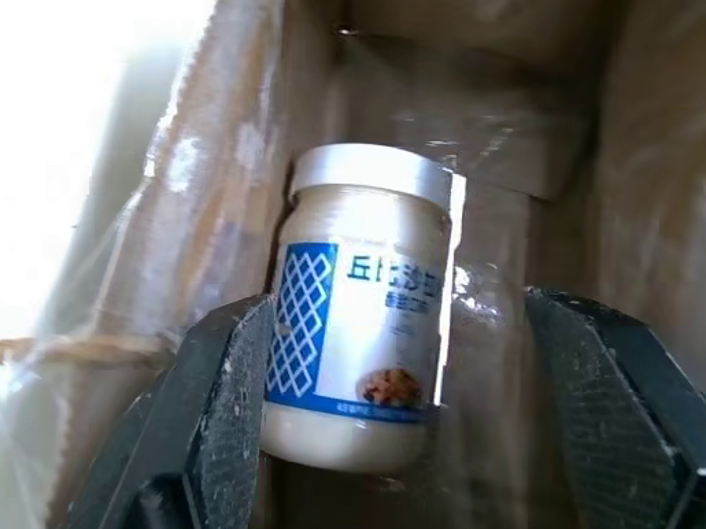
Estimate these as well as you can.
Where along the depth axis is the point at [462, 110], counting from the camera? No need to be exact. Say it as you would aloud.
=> One hundred fifty-six millimetres.
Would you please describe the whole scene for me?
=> A white jar with a silver lid sits inside a brown container that looks like a cardboard box with shiny clear tape or plastic on it. Two dark, scuffed gripper fingers reach in from the lower left and lower right, on either side of the jar. The upper left corner of the view is very bright.
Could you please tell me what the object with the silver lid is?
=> It is a jar with creamy white contents.
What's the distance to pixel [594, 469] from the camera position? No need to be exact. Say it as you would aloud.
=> Seventy-six millimetres.
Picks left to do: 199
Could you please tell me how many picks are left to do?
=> There are 199 picks left to do.
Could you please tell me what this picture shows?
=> It shows a white jar with a silver lid and a blue and white label, lying in a brown, box-like container between two dark gripper fingers.
